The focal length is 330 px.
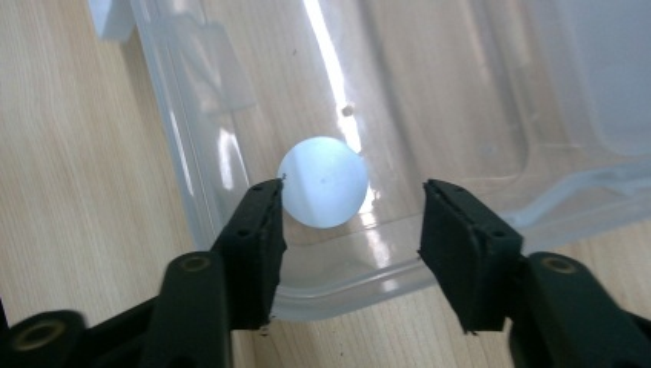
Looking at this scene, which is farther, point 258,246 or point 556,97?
point 556,97

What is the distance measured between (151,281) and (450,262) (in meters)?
0.176

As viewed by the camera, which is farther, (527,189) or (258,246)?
(527,189)

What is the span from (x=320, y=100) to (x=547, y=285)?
0.538ft

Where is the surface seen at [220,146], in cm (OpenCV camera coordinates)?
(-6.2, -2.2, 19.8)

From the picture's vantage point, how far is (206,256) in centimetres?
7.0

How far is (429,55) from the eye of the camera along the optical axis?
0.209m

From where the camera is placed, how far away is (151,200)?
0.195 meters

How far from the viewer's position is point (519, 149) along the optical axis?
21.1cm

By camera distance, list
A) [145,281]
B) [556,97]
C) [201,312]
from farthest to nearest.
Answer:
1. [556,97]
2. [145,281]
3. [201,312]

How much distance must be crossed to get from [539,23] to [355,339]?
0.234 m

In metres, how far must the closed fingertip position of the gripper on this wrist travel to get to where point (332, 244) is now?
0.093

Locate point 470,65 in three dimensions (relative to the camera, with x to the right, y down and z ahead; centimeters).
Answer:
(9.2, -7.5, 21.1)

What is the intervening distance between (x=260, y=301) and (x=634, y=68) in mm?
283

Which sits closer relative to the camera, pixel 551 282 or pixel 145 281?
pixel 551 282

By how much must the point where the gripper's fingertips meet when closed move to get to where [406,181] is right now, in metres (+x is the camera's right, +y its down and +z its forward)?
(0.041, -0.008, 0.092)

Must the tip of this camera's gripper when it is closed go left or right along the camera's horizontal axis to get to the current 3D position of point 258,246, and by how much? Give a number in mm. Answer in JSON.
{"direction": "left", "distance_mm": 23}

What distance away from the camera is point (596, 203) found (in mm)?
213

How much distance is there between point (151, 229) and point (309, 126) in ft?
0.363

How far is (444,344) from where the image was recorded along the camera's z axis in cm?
20.3

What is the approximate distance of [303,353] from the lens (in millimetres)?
197

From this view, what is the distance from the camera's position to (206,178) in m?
0.197

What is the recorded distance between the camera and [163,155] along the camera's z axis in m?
0.196

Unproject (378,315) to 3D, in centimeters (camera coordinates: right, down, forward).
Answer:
(3.2, 7.9, 20.1)

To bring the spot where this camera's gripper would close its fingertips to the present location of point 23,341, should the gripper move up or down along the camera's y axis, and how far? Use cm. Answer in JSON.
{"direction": "down", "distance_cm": 1.8}

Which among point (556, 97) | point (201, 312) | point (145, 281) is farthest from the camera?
point (556, 97)

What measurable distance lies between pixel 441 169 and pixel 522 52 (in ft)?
0.310
